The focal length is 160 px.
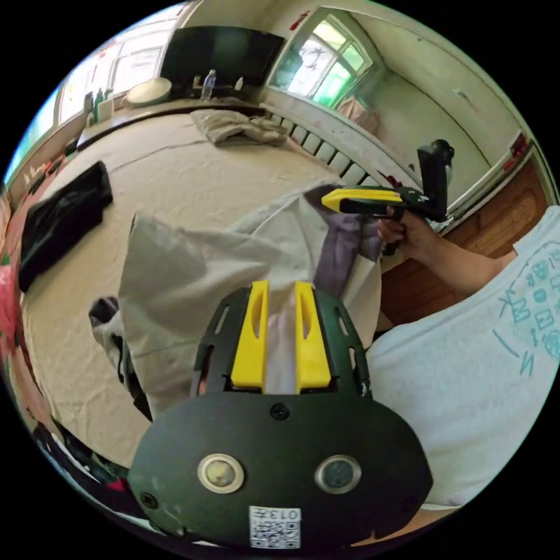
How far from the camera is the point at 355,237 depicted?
1.271 ft

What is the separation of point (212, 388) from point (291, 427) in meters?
0.04

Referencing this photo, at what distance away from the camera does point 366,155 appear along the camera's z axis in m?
0.82

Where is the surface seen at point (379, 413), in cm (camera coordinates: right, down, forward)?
(3.5, 4.7, 4.2)

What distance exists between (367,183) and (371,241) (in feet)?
2.65

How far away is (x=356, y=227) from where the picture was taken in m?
0.39

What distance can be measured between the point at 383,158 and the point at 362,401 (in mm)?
1288

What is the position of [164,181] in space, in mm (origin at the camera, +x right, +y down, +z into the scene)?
(-303, -262, 305)

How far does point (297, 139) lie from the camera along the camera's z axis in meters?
0.98

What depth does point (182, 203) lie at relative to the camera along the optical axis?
0.30 metres

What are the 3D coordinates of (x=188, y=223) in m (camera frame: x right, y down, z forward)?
(-0.192, -0.121, 0.288)

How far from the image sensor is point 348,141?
32.25 inches

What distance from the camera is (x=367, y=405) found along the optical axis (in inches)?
1.76

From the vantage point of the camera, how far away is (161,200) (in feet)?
0.93

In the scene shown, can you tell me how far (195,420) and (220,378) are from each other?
2.2 cm

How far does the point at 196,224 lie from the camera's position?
295mm
